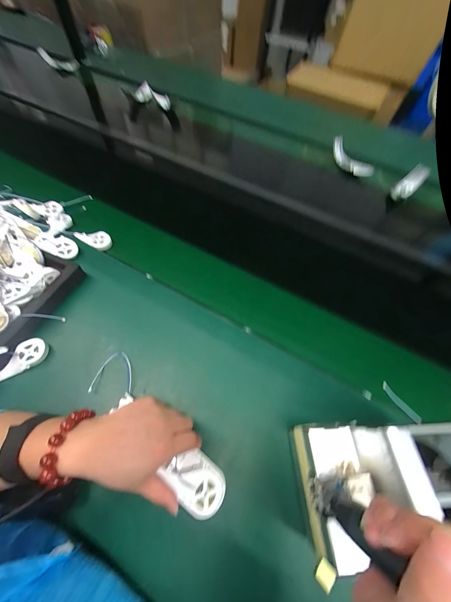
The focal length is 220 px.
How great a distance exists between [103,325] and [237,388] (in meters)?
0.283

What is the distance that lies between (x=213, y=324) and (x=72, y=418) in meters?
0.250

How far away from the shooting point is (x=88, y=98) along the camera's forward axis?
1.245 meters

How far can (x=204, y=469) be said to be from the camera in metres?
0.285

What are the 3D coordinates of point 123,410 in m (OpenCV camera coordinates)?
(-0.130, 0.139, 0.274)

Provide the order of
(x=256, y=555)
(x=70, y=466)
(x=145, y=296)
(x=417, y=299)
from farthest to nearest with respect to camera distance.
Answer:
1. (x=417, y=299)
2. (x=145, y=296)
3. (x=256, y=555)
4. (x=70, y=466)

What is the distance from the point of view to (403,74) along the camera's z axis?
4.020 feet

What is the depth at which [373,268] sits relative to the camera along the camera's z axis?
1084mm

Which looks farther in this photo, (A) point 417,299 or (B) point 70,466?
(A) point 417,299

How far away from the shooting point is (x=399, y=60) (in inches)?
46.12

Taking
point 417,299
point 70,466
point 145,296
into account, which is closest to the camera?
point 70,466

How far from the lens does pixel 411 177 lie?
2.332 ft

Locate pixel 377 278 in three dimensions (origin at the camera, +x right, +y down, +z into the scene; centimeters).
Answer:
(78.2, -11.7, 111.0)

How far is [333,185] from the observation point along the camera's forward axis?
0.861 m

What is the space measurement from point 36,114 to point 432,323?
331.7 cm

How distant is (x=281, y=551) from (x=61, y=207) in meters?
0.784

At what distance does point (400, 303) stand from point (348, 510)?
1241mm

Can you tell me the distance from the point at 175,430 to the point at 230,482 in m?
0.122

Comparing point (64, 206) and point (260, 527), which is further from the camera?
point (64, 206)

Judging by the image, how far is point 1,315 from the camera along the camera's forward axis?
34.6 centimetres

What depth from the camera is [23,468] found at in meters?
0.230

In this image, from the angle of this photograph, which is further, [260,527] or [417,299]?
[417,299]

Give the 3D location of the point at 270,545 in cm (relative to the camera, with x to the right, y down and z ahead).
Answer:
(5.7, 31.4, 27.6)
